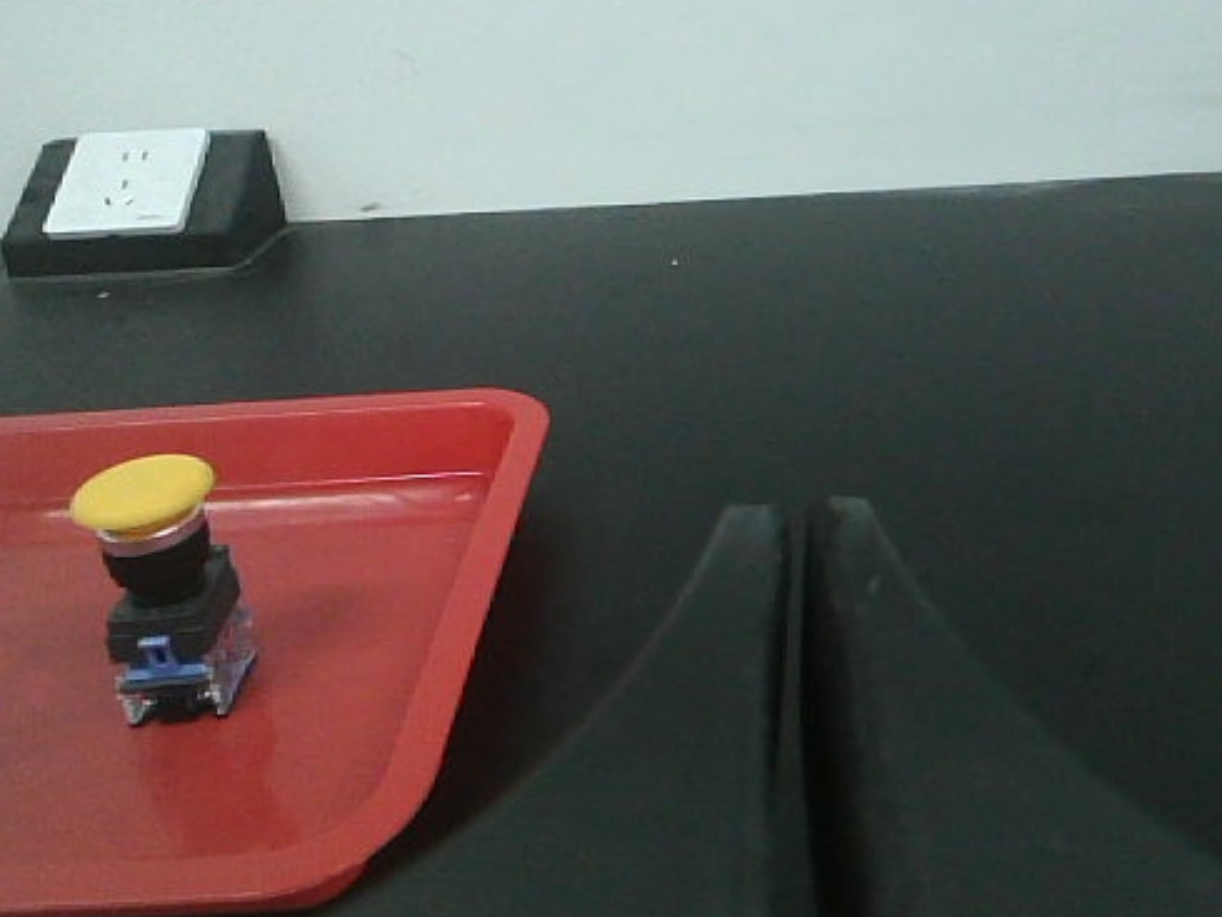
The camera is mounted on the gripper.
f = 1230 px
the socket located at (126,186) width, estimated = 3 in
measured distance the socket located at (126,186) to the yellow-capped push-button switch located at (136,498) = 20 in
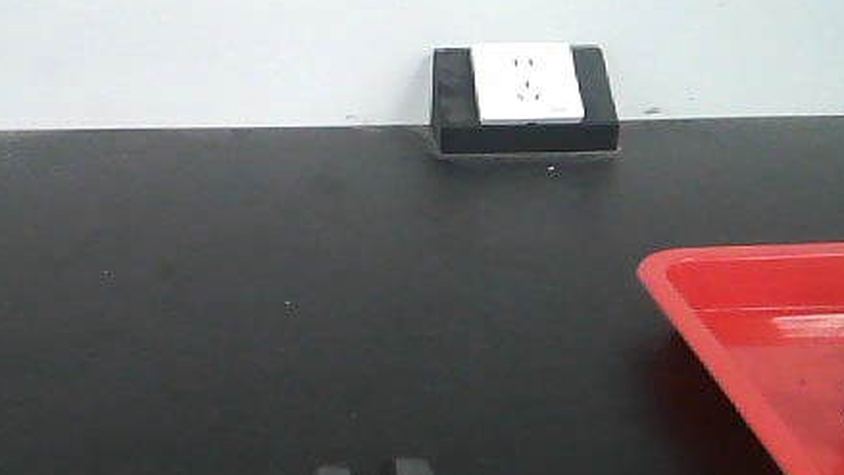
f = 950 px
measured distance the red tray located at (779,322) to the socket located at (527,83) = 14 in
